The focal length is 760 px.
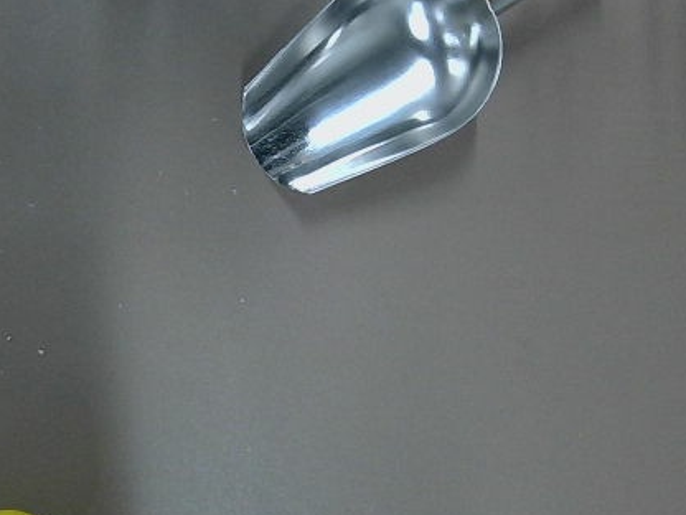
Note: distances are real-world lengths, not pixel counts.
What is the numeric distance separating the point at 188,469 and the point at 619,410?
25.5cm

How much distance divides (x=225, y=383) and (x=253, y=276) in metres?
0.064

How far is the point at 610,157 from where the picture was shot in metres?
0.465

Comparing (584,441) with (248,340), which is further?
(584,441)

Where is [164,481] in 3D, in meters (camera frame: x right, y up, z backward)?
(-0.102, -0.128, -0.428)

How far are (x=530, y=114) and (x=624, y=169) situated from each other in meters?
0.065

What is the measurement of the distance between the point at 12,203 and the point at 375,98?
211 mm

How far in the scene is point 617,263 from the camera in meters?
0.466

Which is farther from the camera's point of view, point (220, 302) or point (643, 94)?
point (643, 94)

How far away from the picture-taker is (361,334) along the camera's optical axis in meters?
0.444

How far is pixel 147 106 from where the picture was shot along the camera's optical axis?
425 mm

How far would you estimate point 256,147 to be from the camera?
426 mm

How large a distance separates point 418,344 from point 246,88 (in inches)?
6.94

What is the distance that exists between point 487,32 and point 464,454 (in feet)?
0.781

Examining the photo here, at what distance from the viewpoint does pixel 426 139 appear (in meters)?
0.420

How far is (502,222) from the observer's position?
0.456 m

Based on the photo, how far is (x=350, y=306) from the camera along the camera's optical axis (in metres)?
0.443

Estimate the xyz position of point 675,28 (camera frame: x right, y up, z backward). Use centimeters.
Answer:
(19.6, 13.5, -47.0)

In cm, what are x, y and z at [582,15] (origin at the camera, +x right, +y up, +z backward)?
(14.0, 14.2, -46.2)

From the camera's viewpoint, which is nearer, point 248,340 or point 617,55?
point 248,340

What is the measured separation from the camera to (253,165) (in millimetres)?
434
